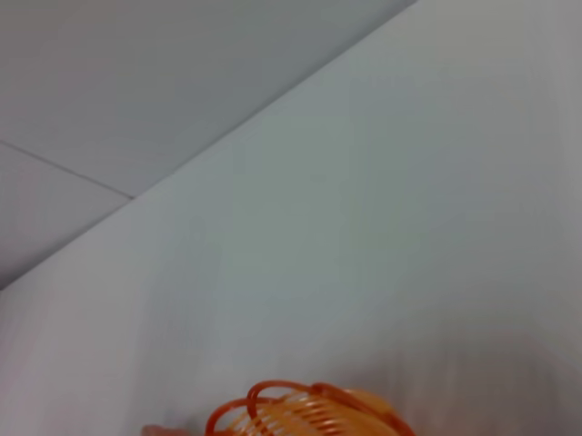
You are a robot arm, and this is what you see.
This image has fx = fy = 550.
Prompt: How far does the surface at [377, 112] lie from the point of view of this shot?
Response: Depth: 33.0 centimeters.

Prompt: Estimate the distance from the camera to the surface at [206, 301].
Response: Maybe 39.1 centimeters.

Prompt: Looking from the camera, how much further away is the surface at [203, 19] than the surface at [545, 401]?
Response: About 14.7 centimeters further away.

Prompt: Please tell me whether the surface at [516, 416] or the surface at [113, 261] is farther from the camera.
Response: That would be the surface at [113, 261].

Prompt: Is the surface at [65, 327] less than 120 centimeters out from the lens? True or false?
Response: True.

